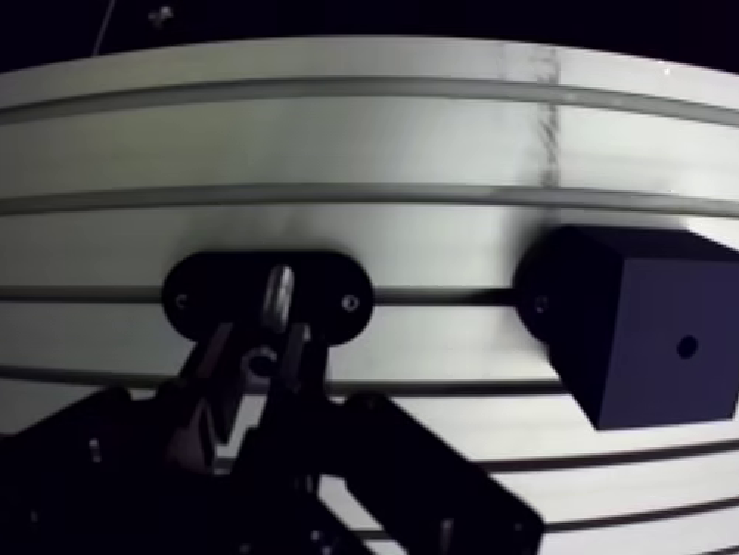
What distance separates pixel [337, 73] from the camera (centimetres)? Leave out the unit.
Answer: 24.7
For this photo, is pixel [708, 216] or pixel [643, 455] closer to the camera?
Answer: pixel [708, 216]
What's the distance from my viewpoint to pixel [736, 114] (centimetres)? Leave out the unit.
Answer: 25.2
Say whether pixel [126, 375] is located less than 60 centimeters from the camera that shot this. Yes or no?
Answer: Yes
